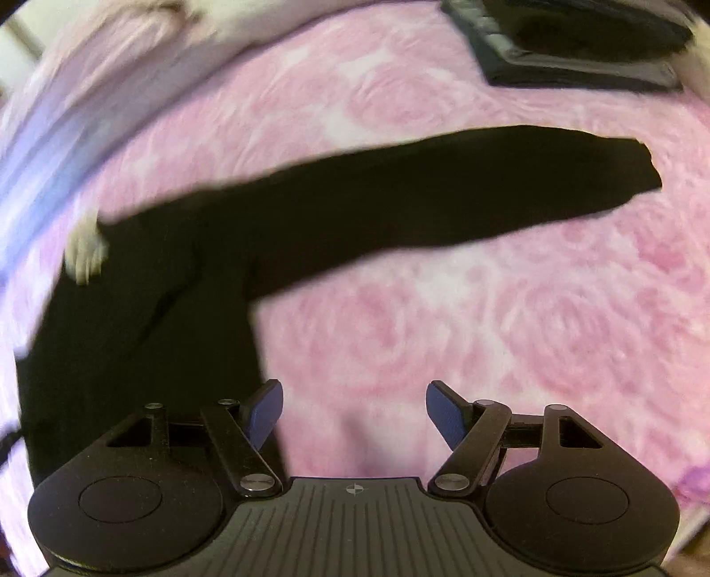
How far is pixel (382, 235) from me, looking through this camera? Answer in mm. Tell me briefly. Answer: Roughly 264 mm.
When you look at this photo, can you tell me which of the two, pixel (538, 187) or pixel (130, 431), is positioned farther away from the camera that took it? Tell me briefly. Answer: It's pixel (538, 187).
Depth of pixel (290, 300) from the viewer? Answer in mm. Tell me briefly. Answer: Roughly 270 mm from the viewpoint.
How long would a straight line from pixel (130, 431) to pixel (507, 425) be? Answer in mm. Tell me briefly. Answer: It comes to 103 mm.
